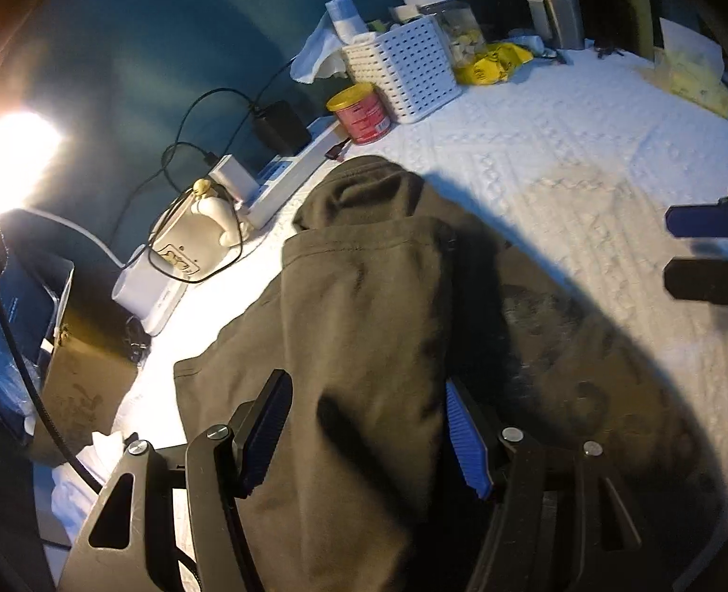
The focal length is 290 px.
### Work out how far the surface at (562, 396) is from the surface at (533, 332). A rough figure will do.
0.03 metres

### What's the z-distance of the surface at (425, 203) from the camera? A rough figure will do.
0.18 metres from the camera.

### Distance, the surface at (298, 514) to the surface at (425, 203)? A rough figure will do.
Somewhere around 0.20 metres.

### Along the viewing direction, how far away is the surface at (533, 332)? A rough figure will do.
Estimated at 0.12 metres.

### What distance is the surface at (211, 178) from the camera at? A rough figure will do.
The depth is 0.28 metres.

